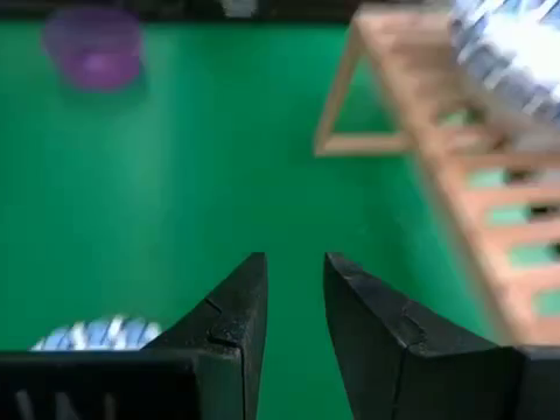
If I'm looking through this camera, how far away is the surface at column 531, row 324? Approx. 181 mm
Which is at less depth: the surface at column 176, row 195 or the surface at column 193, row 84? The surface at column 176, row 195
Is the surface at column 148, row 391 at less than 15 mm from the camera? No
